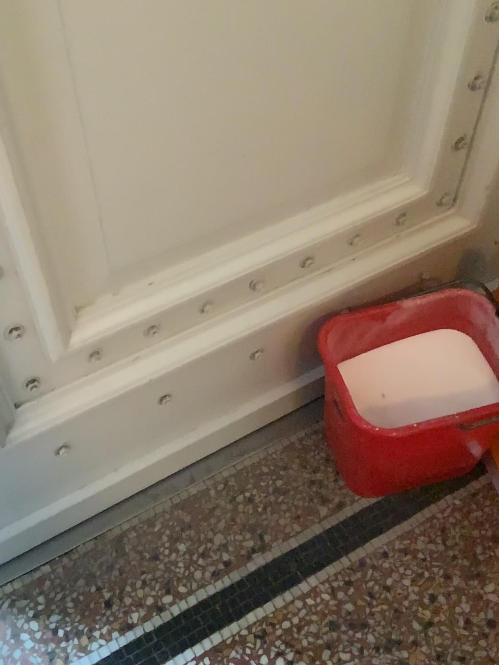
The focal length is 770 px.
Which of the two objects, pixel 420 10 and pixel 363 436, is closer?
pixel 420 10

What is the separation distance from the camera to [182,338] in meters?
1.12

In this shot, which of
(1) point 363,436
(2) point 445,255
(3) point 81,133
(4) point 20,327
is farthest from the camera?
(2) point 445,255

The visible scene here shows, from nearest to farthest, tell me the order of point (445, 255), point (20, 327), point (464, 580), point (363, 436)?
point (20, 327), point (363, 436), point (464, 580), point (445, 255)

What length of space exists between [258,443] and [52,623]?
46 centimetres

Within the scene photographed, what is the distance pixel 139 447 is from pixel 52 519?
0.19 meters

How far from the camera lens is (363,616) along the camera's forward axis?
3.99ft

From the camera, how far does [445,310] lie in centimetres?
132

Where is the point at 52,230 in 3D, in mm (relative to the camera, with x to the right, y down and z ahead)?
(-230, -119, 883)

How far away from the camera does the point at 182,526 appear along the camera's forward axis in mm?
1310

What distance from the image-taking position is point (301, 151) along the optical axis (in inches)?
39.5

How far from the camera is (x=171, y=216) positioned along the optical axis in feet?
3.15

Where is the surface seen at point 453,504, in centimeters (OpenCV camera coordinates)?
(35, 29, 133)

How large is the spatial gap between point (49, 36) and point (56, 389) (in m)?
0.51

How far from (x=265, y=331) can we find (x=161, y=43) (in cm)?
56

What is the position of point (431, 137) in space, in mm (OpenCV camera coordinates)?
(261, -281, 1105)

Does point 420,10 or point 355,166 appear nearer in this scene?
point 420,10

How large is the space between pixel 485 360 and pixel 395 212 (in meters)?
0.29

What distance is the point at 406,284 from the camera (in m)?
1.36

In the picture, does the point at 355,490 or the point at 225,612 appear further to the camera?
the point at 355,490

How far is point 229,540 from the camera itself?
4.24 ft

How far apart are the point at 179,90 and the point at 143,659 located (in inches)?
33.2

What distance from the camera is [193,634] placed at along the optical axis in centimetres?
120
